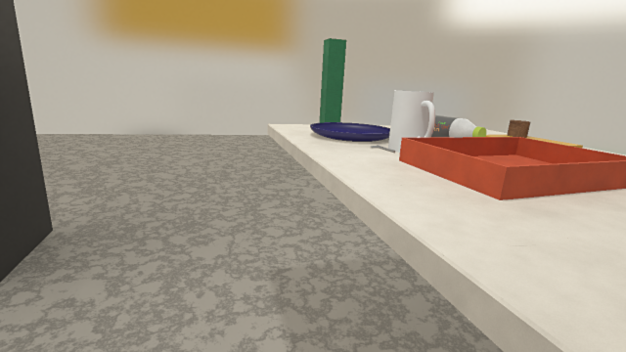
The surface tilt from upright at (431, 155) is 0 degrees.
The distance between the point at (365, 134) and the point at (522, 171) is 13 inches.
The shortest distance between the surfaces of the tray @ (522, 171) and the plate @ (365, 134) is 6 inches.
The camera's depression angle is 15 degrees.
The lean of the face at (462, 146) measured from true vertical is 0 degrees.
